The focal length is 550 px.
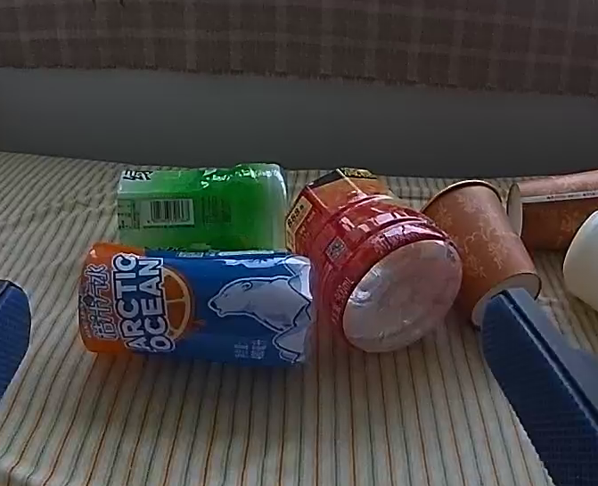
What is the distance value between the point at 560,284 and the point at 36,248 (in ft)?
1.290

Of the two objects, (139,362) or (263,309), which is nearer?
(263,309)

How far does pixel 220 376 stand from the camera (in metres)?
0.303

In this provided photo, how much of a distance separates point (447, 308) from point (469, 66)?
0.344 metres

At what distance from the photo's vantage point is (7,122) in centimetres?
57.3

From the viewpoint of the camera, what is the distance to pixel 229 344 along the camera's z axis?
280 millimetres

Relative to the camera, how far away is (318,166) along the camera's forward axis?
61.5 centimetres

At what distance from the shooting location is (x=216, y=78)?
1.833ft

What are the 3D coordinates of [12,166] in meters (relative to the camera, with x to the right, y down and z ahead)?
(-0.277, -0.066, 0.480)

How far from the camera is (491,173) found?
0.631 metres

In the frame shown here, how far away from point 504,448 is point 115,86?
509mm

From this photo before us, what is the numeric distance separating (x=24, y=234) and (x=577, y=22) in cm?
60.3

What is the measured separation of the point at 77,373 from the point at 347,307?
15.4 centimetres

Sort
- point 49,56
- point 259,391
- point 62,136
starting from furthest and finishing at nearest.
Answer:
point 62,136
point 49,56
point 259,391

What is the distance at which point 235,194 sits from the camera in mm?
363

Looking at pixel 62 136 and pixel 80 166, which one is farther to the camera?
pixel 62 136

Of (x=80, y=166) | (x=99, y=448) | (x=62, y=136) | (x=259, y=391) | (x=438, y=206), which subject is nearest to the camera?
(x=99, y=448)

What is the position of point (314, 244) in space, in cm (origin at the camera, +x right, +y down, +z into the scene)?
(0.9, 0.1, 32.1)

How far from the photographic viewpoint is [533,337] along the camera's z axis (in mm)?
93

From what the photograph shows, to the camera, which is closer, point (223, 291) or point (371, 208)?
point (223, 291)

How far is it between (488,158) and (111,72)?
1.454 ft

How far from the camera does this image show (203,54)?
0.543 m

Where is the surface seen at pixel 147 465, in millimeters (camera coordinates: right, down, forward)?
(-71, 113, 250)
